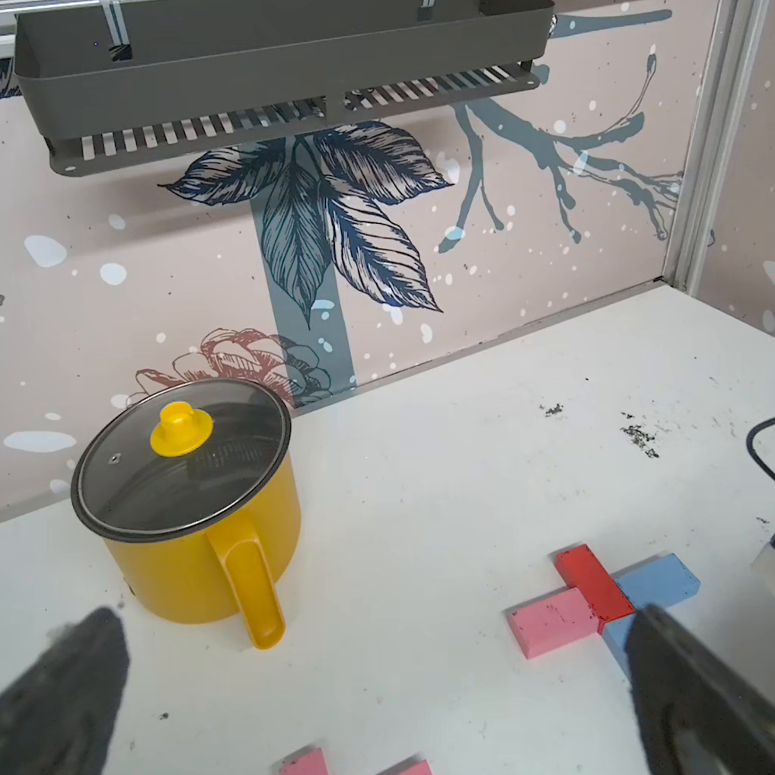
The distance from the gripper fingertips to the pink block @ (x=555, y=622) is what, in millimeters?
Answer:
around 357 mm
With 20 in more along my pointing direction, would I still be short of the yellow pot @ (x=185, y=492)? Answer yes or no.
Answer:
no
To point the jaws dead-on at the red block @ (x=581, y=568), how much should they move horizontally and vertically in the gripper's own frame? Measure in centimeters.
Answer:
17.2 cm right, 26.1 cm down
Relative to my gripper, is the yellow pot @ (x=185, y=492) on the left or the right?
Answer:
left
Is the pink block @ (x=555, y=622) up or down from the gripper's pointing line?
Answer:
down
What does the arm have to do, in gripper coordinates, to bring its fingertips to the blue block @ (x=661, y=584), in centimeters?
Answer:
22.9 cm right, 25.7 cm down, 21.7 cm forward
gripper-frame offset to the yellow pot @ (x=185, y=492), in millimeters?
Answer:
136 mm left, 176 mm down, 225 mm forward
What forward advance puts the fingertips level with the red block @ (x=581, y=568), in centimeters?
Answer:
around 23.4 cm
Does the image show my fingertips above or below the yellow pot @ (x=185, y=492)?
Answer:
below
